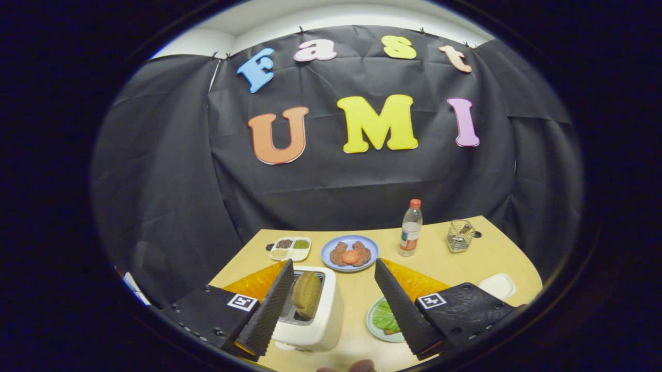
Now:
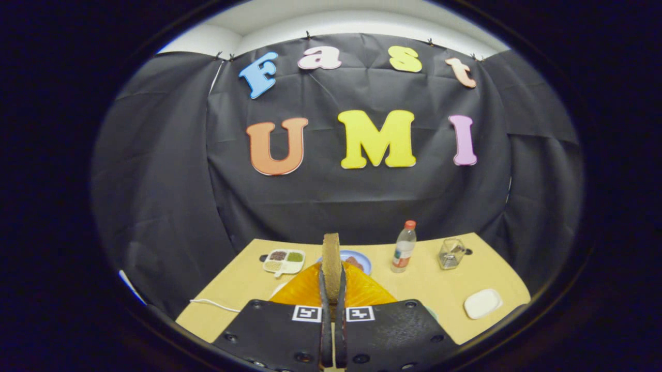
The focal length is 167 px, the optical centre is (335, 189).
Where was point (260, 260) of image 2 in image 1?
[267, 249]
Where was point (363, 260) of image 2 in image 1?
[370, 244]
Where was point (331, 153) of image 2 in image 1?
[333, 138]
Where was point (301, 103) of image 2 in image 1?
[300, 93]
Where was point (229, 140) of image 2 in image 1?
[231, 133]
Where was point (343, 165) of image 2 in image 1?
[346, 150]
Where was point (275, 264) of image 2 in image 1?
[282, 252]
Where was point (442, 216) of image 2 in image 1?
[449, 199]
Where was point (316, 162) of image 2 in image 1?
[318, 148]
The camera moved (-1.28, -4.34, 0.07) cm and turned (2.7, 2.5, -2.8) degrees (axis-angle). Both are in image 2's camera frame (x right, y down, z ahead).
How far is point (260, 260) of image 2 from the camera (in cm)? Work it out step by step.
Match in image 1: (267, 249)
Lens distortion: too large to triangulate
Depth ≈ 59.1 cm
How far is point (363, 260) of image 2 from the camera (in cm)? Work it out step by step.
Match in image 1: (370, 244)
Lens distortion: too large to triangulate
Depth ≈ 58.0 cm
